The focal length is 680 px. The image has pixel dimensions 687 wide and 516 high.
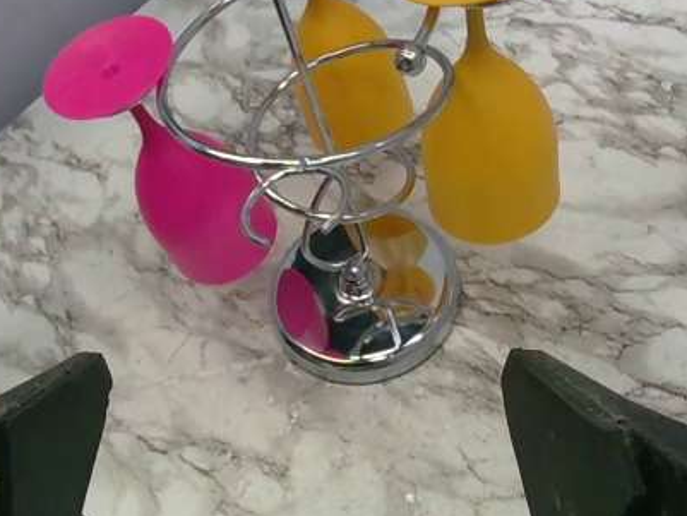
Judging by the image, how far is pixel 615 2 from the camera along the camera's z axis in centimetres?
64.7

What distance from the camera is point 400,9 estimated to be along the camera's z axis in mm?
713

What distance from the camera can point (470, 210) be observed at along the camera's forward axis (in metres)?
0.393

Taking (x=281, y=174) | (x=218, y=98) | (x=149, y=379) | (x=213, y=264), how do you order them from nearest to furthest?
(x=281, y=174), (x=213, y=264), (x=149, y=379), (x=218, y=98)

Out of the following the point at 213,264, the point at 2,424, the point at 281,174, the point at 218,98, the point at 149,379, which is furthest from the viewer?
the point at 218,98

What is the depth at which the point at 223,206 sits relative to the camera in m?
0.425

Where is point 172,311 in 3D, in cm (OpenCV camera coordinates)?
(-14.4, 4.5, 56.2)

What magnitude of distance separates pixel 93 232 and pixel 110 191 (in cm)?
5.0

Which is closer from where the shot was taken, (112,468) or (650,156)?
(112,468)

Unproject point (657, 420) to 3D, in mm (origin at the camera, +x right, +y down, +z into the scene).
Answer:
(47, 24, 100)

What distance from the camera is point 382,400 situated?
0.478 m

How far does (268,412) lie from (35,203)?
0.358 metres

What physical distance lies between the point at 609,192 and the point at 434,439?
0.787 feet

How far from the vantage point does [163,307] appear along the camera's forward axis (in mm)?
567

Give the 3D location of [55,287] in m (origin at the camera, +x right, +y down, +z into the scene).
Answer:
(-0.262, 0.027, 0.608)

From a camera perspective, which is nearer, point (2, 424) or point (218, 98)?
point (2, 424)

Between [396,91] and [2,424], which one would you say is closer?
[2,424]

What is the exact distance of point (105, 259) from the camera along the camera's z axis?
61.2 centimetres

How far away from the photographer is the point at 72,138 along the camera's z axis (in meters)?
0.721

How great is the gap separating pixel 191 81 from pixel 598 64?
16.11 inches

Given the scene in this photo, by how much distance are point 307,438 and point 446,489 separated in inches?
4.08

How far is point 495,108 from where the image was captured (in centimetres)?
35.1

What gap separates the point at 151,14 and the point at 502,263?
1.796ft
